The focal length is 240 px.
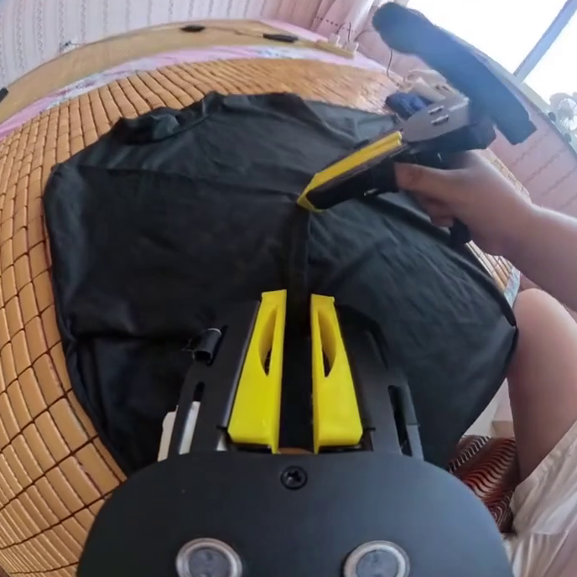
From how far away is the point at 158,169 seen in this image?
236 millimetres

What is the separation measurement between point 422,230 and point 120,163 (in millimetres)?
402

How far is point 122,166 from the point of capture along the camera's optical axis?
22.6 centimetres

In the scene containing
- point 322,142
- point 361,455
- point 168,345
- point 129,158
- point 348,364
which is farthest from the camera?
point 322,142

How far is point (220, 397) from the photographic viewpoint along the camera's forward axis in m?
0.07

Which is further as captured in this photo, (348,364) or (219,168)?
(219,168)

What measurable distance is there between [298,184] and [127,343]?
242 mm

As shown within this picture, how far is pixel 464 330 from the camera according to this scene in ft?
0.78

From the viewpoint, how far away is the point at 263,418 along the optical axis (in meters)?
0.06

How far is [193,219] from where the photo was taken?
0.22 metres

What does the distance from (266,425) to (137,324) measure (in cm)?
15.4

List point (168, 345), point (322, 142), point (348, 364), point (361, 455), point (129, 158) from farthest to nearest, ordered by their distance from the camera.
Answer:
1. point (322, 142)
2. point (129, 158)
3. point (168, 345)
4. point (348, 364)
5. point (361, 455)

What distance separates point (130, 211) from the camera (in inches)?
8.23

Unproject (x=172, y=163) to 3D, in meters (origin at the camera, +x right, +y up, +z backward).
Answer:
(-0.142, 0.150, -0.244)

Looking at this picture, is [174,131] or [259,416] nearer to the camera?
[259,416]

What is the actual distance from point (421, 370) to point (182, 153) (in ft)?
1.22

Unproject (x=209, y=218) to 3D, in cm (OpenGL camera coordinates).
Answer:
(-8.0, 7.0, -22.5)

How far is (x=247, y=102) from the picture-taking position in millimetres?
325

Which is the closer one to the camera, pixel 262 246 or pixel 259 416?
pixel 259 416

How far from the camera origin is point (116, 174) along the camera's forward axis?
0.22 m

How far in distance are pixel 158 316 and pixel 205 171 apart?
17.9cm

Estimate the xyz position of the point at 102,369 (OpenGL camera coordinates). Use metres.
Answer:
(-0.143, -0.061, -0.142)

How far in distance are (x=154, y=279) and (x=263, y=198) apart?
0.14 metres
